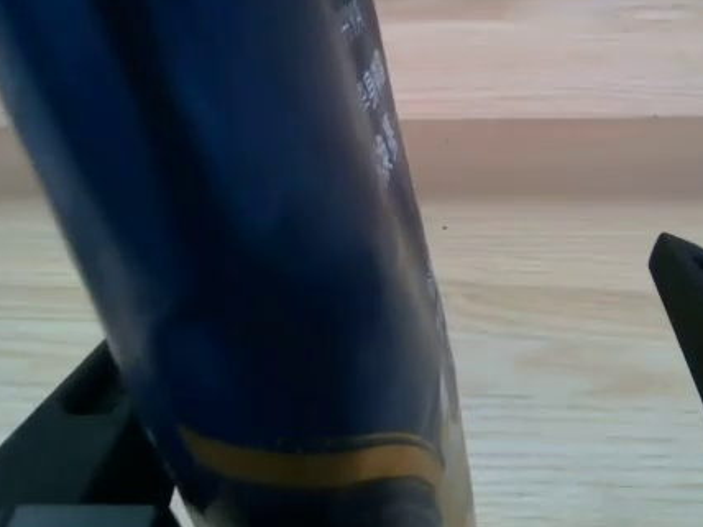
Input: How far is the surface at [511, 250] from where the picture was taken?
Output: 26.0 centimeters
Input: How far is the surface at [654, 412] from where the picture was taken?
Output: 17.6 centimeters
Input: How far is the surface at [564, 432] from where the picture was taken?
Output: 17.5 centimeters
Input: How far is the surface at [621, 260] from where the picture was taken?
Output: 24.4 centimeters
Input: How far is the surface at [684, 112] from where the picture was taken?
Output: 36.7 centimeters
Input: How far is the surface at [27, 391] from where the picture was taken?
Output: 22.3 centimeters
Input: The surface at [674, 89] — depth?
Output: 36.0 centimeters
